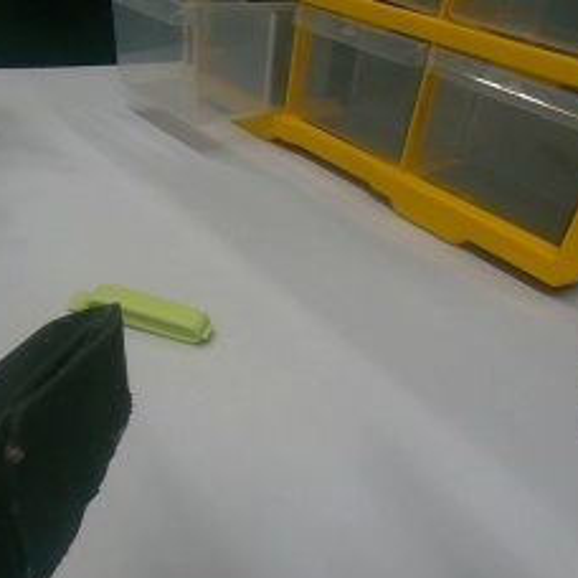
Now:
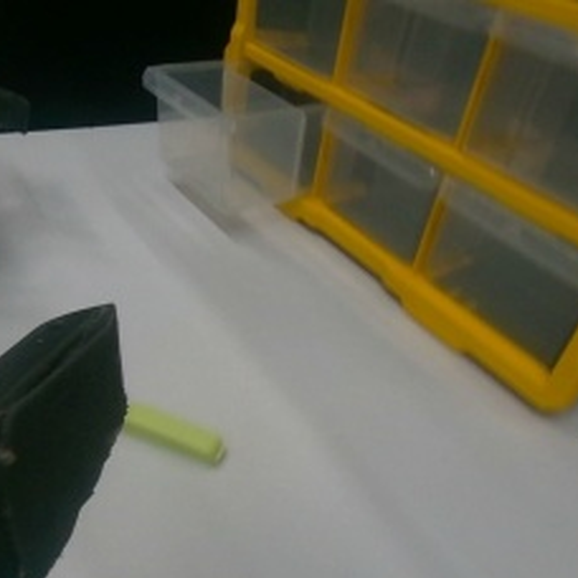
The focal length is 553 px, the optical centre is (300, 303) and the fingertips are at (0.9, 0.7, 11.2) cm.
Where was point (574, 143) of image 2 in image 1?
out of view
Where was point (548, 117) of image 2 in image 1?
out of view
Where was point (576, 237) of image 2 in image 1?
out of view
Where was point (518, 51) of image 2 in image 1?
out of view
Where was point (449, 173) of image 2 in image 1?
[436, 44]
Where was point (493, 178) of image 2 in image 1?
[485, 39]
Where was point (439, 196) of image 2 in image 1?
[427, 70]
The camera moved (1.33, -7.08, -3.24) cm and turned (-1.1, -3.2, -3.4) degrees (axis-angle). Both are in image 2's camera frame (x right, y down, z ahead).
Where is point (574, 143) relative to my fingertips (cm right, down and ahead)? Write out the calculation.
In image 1: out of view, so can't triangulate
Depth by eye ≈ 28.7 cm
Right of the camera = (x − centre x) × depth ÷ focal length = (574 − 300) × 28.7 ÷ 553 = 14.2 cm
Down from the camera = (y − centre y) × depth ÷ focal length = (143 − 303) × 28.7 ÷ 553 = -8.3 cm
Offset = (right, down, depth) − fingertips = (14.2, -8.3, 28.7) − (0.9, 0.7, 11.2) = (13.3, -9.0, 17.5) cm
Between the fingers? no
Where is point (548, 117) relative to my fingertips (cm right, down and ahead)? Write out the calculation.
In image 1: out of view, so can't triangulate
Depth by eye ≈ 29.4 cm
Right of the camera = (x − centre x) × depth ÷ focal length = (548 − 300) × 29.4 ÷ 553 = 13.2 cm
Down from the camera = (y − centre y) × depth ÷ focal length = (117 − 303) × 29.4 ÷ 553 = -9.9 cm
Offset = (right, down, depth) − fingertips = (13.2, -9.9, 29.4) − (0.9, 0.7, 11.2) = (12.3, -10.6, 18.2) cm
Between the fingers? no
